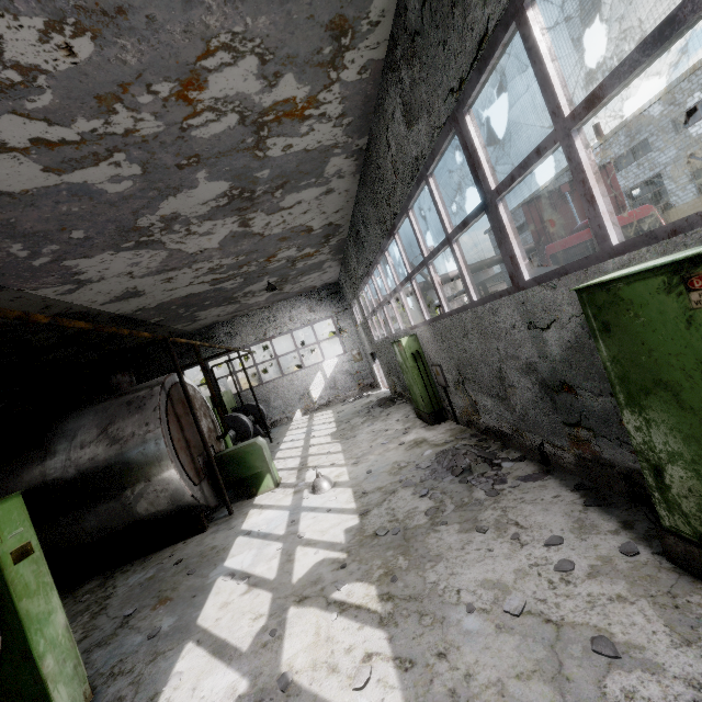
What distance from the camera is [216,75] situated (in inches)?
193

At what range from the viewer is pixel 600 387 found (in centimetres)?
374

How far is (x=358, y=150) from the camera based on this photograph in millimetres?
8078

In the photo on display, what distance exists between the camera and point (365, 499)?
6430mm

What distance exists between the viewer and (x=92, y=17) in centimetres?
371

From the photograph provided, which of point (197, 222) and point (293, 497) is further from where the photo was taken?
point (197, 222)

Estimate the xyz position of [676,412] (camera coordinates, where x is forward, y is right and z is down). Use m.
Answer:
(2.48, 2.29, 0.44)

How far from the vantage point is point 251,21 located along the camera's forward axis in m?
4.36

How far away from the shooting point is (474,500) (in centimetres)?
506

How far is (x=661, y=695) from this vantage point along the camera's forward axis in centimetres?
215

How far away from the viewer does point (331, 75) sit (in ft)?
18.5

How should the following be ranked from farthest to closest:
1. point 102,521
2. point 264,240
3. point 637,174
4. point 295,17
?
point 637,174
point 264,240
point 102,521
point 295,17

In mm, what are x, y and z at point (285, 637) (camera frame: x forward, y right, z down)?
(3775, -702, 3085)

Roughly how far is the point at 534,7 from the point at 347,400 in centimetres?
1839

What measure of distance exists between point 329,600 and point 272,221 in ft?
29.9

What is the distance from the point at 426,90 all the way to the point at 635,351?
14.5 ft

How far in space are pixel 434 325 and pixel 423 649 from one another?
592 centimetres

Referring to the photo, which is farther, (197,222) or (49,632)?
(197,222)

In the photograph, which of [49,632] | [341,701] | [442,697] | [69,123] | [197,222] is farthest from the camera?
[197,222]

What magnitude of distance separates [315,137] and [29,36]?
4400 mm

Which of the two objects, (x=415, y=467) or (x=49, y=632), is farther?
(x=415, y=467)

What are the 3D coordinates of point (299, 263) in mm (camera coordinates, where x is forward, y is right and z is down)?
(15031, -2184, -3734)

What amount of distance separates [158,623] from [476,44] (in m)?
8.21
